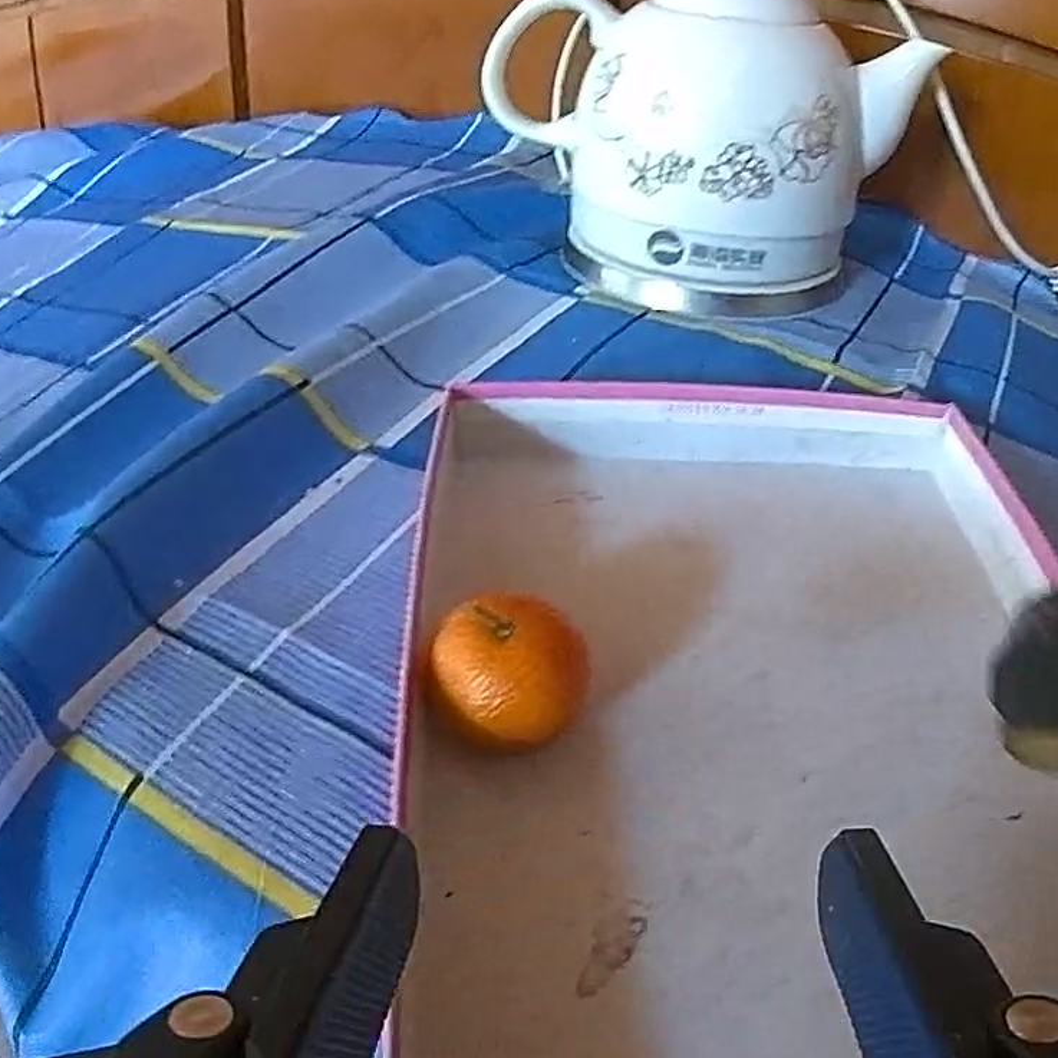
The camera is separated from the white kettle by 14.1 inches.
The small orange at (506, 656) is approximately 1.5 inches in width.
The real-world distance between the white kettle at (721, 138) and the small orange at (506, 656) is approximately 11.2 inches.
